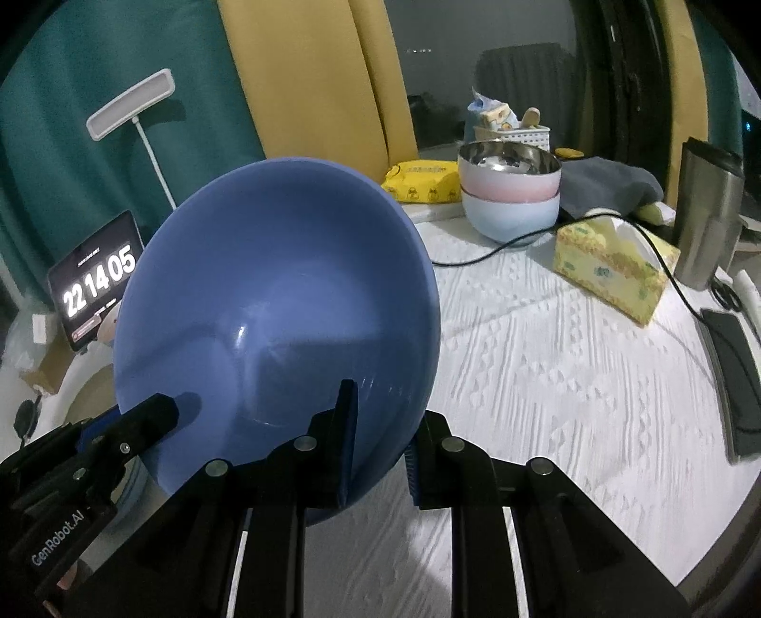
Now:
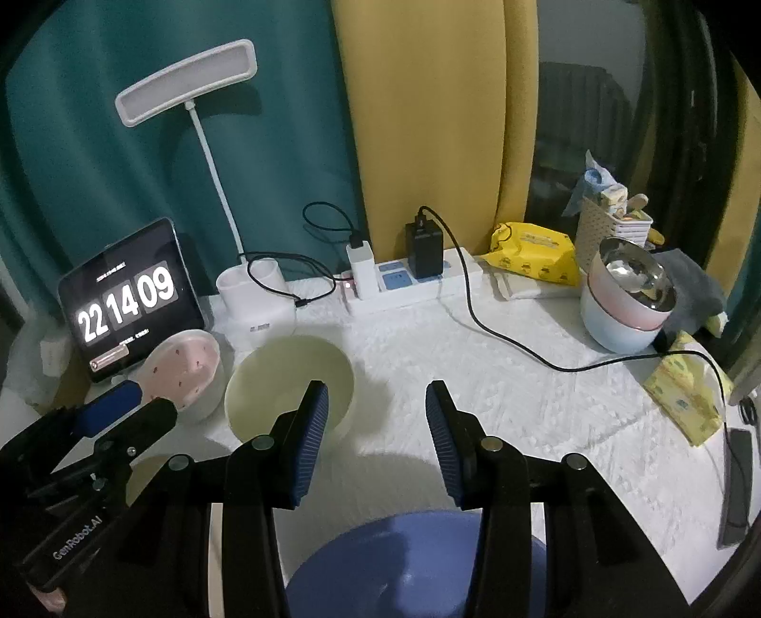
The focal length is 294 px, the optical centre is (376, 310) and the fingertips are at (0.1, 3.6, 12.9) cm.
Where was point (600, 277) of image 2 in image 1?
[466, 172]
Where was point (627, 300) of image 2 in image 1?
[492, 177]
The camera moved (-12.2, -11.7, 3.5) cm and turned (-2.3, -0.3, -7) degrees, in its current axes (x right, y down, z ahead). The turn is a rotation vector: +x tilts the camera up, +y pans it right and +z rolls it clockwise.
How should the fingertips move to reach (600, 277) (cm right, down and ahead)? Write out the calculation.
In image 1: (466, 172)
Lens distortion: too large to triangulate
Depth ≈ 24.0 cm
Right of the camera ≈ 23.3 cm
Down from the camera ≈ -3.4 cm
From the fingertips = (right, down, depth) - fingertips = (23.3, -3.4, 24.0) - (0.1, 3.6, 12.9) = (23.2, -7.0, 11.1) cm
Would closing now pinch that exact spot? no
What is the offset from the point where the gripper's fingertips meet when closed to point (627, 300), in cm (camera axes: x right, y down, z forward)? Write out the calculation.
In image 1: (492, 177)
Lens distortion: too large to triangulate
Depth ≈ 20.8 cm
Right of the camera ≈ 24.3 cm
Down from the camera ≈ -0.9 cm
From the fingertips = (right, down, depth) - fingertips = (24.3, -0.9, 20.8) - (0.1, 3.6, 12.9) = (24.2, -4.5, 7.9) cm
Would closing now pinch that exact spot? no
